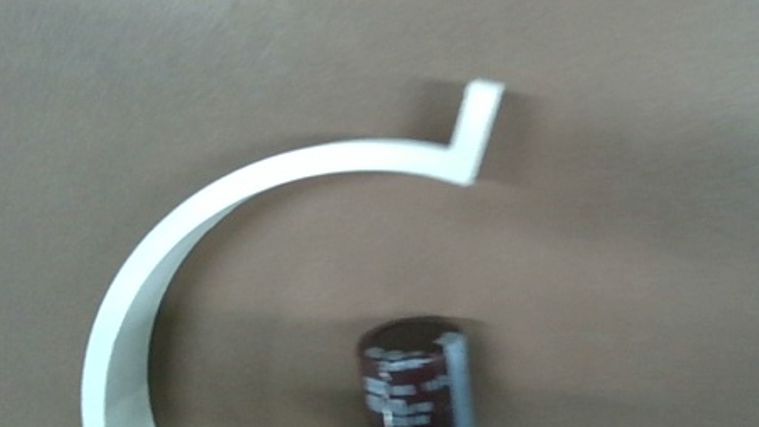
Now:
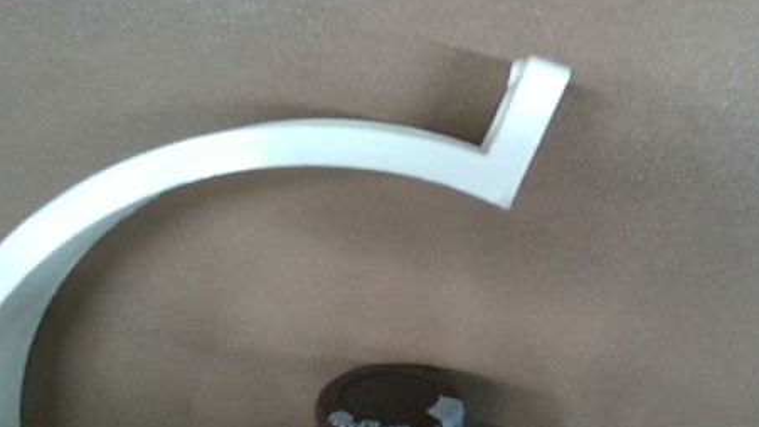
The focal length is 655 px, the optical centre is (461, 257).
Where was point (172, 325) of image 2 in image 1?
[249, 304]
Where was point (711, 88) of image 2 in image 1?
[619, 84]
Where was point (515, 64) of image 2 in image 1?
[467, 85]
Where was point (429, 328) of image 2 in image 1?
[436, 287]
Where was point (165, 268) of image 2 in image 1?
[241, 262]
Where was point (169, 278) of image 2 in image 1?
[244, 270]
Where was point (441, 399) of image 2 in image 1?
[445, 333]
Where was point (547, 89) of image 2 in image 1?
[486, 101]
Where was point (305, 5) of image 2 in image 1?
[319, 64]
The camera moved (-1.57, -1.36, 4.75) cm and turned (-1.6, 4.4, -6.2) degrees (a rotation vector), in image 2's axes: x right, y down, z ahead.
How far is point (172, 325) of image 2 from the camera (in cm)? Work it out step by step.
In image 1: (249, 304)
Lens distortion: small
Corrected for the turn = (249, 304) rotated by (1.6, -4.4, 6.2) degrees = (189, 260)
Shift in y = 260 - 325 = -65 px
Pixels from centre = 260 - 257 = 3 px
Depth = (focal length * move down - pixels from centre * move ahead) / shift = (655 * (-1.36) - 3 * 4.75) / (-65) = (-890.8 - 14.25) / (-65) = -905.05 / (-65) = 13.9 cm
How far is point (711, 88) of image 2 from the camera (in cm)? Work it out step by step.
In image 1: (619, 84)
Lens distortion: small
Corrected for the turn = (619, 84) rotated by (1.6, -4.4, 6.2) degrees = (586, 83)
Shift in x = 586 - 711 = -125 px
Pixels from centre = 586 - 461 = 125 px
Depth = (focal length * move right - pixels from centre * move ahead) / shift = (655 * (-1.57) - 125 * 4.75) / (-125) = (-1028.35 - 593.75) / (-125) = -1622.1 / (-125) = 13.0 cm
